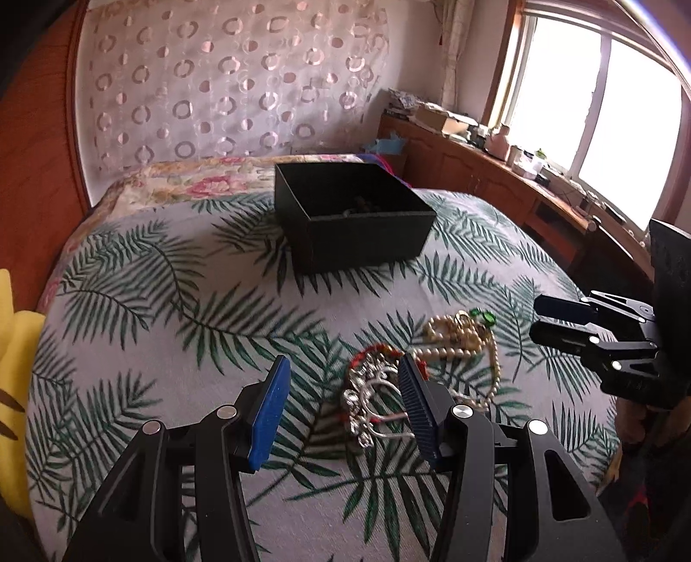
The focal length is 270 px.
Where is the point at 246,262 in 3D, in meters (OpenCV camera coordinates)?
(-0.088, -0.029, 0.227)

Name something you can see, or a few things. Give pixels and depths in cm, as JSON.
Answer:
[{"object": "bed", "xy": [173, 303], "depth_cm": 18.1}]

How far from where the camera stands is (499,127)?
1.229 metres

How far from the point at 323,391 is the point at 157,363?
11.6cm

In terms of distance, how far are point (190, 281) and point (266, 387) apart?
15.7 cm

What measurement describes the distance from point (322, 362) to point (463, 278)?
0.586 ft

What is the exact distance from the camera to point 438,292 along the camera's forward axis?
0.240 m

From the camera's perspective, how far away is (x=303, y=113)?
5.497 feet

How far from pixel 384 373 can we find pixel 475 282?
0.162 meters

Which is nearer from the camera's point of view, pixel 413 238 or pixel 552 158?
pixel 413 238

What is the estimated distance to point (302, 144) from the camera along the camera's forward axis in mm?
1859

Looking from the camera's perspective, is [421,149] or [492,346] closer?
[492,346]

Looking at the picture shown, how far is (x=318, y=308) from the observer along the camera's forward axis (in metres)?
0.204

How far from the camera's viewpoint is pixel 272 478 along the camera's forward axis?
0.114 m

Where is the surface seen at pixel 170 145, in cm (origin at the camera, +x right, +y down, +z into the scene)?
(-126.5, -108.2, 139.4)

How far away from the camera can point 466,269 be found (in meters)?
0.278

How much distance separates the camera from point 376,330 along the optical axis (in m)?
0.198

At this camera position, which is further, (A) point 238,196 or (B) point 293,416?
(A) point 238,196
